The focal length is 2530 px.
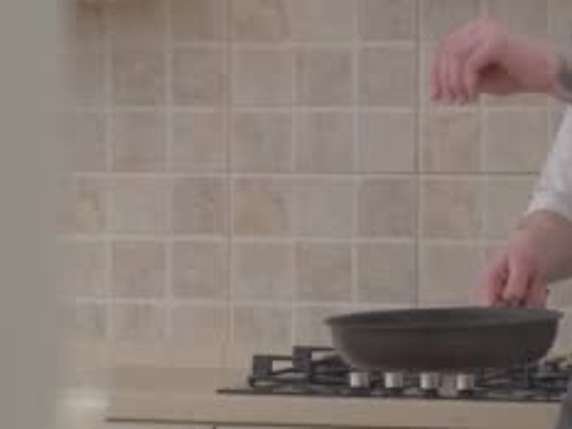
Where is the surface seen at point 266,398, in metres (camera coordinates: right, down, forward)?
(-0.03, 0.29, 3.99)

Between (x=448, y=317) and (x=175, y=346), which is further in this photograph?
(x=175, y=346)

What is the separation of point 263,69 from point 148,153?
0.26 metres

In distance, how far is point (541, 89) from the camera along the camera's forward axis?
2908mm

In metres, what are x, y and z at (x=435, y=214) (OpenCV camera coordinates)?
(0.27, 0.00, 4.49)

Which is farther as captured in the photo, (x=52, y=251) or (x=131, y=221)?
(x=131, y=221)

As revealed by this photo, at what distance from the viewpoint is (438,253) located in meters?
4.49

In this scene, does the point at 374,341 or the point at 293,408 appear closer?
the point at 374,341

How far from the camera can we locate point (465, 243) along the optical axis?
4479mm

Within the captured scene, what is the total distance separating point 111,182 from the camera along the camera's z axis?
15.3ft

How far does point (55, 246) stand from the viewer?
16.7 inches

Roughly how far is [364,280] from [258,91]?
39cm

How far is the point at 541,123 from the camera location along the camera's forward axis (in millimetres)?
4453

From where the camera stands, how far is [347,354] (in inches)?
120

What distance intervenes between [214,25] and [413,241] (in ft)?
1.76

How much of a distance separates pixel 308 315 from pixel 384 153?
32 cm

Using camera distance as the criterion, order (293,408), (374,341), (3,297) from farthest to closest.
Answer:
1. (293,408)
2. (374,341)
3. (3,297)

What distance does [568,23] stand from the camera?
4410 millimetres

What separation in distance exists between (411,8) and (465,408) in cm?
89

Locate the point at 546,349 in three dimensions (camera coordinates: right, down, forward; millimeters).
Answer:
(323, 168, 3134)

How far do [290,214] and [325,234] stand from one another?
7cm

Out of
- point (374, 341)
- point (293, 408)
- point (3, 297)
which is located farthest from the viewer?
point (293, 408)

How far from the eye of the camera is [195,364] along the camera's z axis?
458cm
